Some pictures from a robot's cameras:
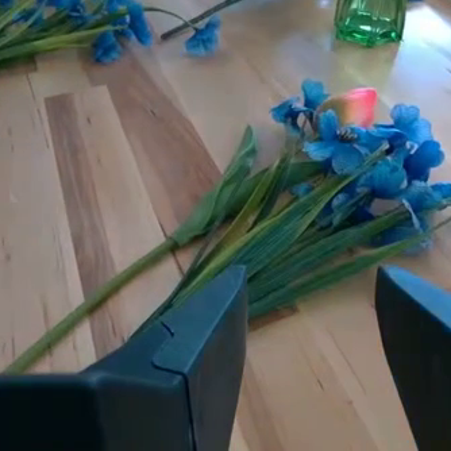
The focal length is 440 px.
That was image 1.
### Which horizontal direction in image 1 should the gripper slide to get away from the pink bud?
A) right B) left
B

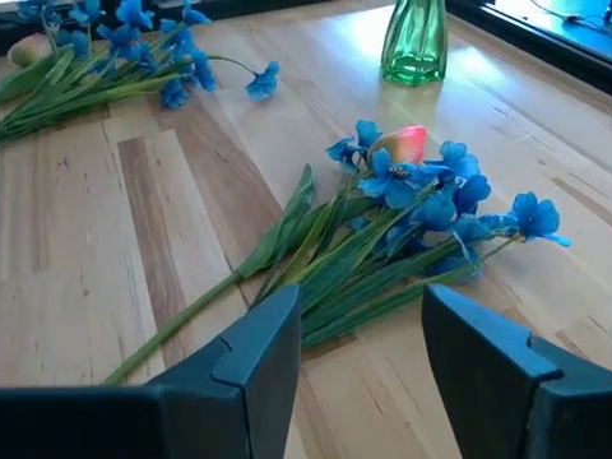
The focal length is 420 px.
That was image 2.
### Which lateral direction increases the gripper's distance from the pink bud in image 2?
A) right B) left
A

